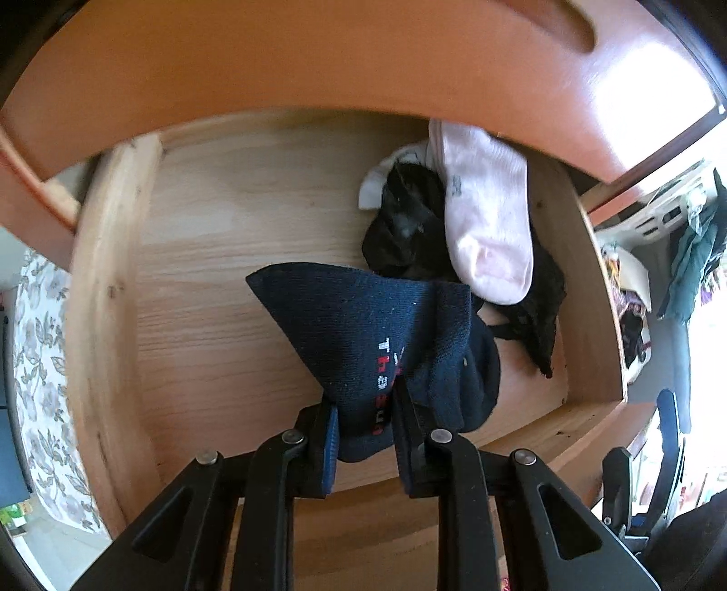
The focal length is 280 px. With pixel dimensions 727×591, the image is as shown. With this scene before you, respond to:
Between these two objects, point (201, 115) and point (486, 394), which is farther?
point (486, 394)

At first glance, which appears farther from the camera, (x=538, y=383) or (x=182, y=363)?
(x=538, y=383)

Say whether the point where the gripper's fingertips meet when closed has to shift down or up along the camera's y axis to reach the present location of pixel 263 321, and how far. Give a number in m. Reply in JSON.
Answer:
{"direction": "up", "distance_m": 0.028}

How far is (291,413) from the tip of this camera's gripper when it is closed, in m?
0.085

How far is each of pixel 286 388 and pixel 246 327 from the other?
0.053m

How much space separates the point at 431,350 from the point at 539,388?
16.5 cm

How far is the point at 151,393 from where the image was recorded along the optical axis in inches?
6.39

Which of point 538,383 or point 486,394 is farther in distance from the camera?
point 538,383

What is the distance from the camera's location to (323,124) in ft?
0.791

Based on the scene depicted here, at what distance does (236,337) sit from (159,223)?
128 mm

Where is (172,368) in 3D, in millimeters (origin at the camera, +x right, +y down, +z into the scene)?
(-143, 43, 172)

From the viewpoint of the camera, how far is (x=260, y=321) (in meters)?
0.196

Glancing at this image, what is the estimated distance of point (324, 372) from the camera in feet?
0.327

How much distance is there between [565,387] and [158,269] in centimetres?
39.0

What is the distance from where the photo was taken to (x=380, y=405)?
107 millimetres

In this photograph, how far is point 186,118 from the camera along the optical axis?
93 millimetres

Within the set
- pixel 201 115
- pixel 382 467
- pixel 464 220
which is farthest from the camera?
pixel 464 220

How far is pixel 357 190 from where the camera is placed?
0.236 m

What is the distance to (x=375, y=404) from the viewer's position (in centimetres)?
10.5

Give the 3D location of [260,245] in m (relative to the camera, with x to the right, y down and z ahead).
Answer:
(-0.082, -0.053, 0.208)

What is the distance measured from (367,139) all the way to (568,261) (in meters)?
0.234

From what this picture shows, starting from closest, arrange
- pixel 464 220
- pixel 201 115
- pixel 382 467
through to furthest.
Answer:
1. pixel 201 115
2. pixel 382 467
3. pixel 464 220

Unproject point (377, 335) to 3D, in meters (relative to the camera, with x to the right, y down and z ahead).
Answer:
(0.005, 0.008, 0.102)

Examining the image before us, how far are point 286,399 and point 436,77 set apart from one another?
0.727ft

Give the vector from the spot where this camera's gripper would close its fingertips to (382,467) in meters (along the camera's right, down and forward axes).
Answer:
(0.014, 0.072, 0.040)

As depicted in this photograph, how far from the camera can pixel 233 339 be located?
0.618 ft

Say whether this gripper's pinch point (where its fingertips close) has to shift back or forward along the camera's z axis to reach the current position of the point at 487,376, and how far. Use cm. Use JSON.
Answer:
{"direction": "forward", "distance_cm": 5.0}
